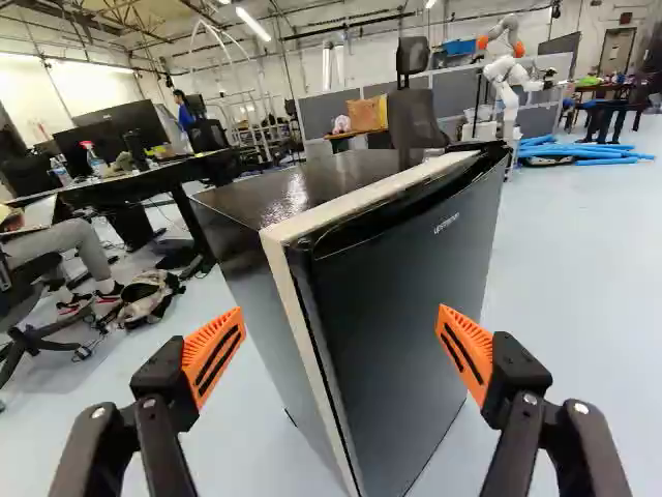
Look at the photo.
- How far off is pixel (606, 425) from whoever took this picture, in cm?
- 9.2cm.
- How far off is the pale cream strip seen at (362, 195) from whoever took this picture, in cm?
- 31.3cm.
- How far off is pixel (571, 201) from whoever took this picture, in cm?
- 207.0cm.
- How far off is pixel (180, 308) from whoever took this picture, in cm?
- 154.6cm.
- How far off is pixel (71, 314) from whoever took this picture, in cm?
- 151.1cm.
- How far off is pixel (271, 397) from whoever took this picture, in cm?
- 94.1cm.
